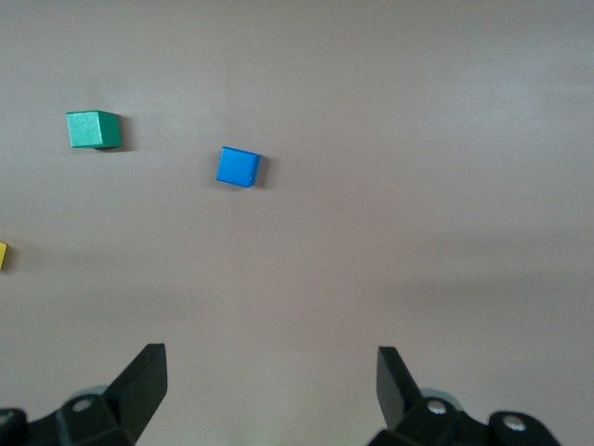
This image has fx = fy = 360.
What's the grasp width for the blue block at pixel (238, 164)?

about 5.4 cm

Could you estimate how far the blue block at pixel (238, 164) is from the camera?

about 51.0 cm

